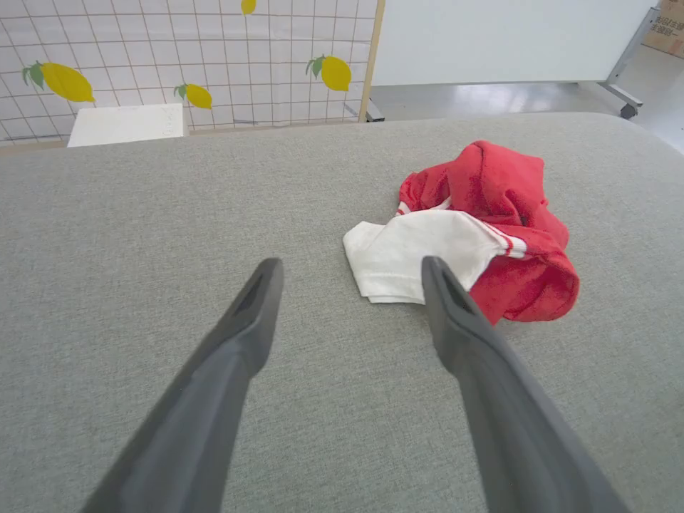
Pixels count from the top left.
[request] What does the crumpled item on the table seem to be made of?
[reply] It seems to be made of soft fabric.
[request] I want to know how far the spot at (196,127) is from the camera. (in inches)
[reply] 33.9 in
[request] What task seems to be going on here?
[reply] The gripper seems to be about to pick up or fold a crumpled cloth item on the table.
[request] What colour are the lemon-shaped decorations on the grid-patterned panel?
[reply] Yellow with green leaves
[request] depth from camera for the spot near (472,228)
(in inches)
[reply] 8.6 in
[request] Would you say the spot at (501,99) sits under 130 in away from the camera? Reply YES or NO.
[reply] YES
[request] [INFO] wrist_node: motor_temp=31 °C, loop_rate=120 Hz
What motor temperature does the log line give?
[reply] 31 °C
